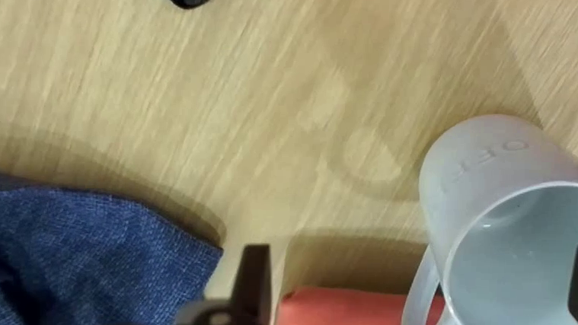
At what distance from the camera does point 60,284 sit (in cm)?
38.5

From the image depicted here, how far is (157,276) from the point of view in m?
0.36

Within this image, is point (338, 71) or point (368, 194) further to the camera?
point (368, 194)

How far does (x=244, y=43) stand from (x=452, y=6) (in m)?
0.12

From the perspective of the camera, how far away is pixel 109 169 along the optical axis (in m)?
0.36

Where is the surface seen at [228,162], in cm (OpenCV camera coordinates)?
(-3.8, 0.0, 35.4)

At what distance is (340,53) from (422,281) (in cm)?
13.8

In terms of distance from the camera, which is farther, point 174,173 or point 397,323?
point 174,173

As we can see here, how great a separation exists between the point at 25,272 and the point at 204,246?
0.14m

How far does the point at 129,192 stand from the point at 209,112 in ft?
0.26

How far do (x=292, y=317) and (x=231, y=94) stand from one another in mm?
142

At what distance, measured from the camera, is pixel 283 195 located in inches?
14.04

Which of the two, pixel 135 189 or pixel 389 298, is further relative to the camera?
pixel 135 189

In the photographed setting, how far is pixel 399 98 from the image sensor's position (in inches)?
12.99

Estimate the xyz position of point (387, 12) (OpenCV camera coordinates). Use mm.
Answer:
(55, -83, 316)

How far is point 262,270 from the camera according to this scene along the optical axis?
0.14 meters

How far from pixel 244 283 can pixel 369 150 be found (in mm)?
223

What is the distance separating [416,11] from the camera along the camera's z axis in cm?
31.4

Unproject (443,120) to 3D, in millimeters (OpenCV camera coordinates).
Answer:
(92, -25, 332)

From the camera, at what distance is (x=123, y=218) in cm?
36.4

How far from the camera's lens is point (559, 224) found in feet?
0.96
